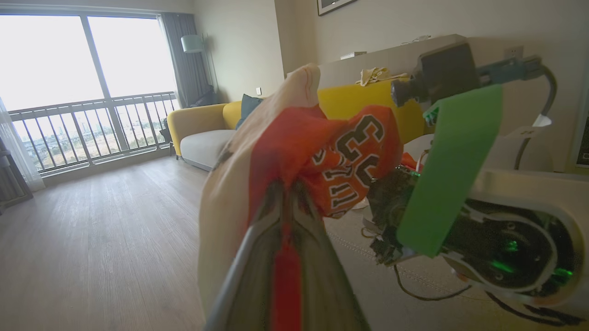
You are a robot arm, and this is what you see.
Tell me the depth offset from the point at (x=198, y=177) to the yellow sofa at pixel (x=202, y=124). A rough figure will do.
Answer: 0.5 m
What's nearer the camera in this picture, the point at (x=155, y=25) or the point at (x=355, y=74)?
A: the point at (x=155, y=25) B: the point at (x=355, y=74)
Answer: B
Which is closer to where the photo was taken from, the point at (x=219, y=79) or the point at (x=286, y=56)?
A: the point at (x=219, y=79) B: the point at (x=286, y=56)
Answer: B
